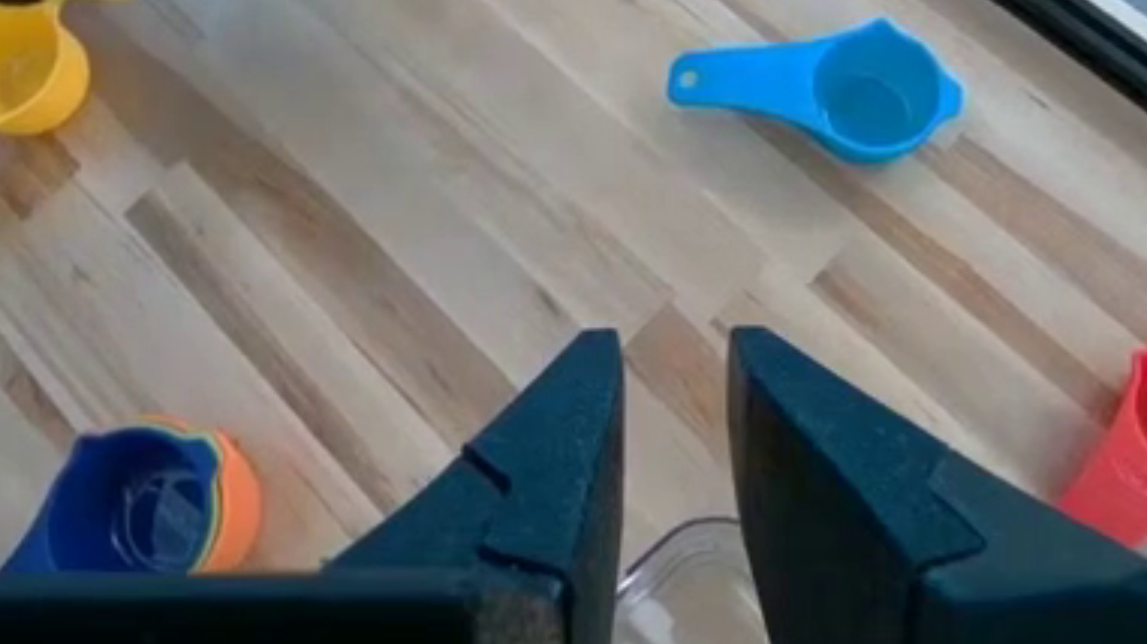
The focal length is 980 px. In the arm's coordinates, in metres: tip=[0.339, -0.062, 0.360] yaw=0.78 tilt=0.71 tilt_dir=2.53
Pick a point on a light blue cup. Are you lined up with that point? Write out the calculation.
Light blue cup: pixel (856, 82)
Where the gripper would land if lowered straight down: (729, 502)
Error right in the picture ≈ 0.071 m
Error up in the picture ≈ 0.200 m
Picture right, in the arm's axes = (cos(yaw), sin(yaw)) = (cos(0.78), sin(0.78)) = (0.711, 0.703)
Picture up, in the arm's axes = (-sin(yaw), cos(yaw)) = (-0.703, 0.711)
Move = error right × picture right + error up × picture up = 0.071 × (0.711, 0.703) + 0.200 × (-0.703, 0.711) = (-0.090, 0.192) m
Goal = tip + move = (0.339, -0.062) + (-0.090, 0.192) = (0.249, 0.130) m
Distance to move = √((-0.090)² + 0.192²) = 0.212 m
Lined up (within 0.02 m)? 0.212 ≥ 0.02, so no
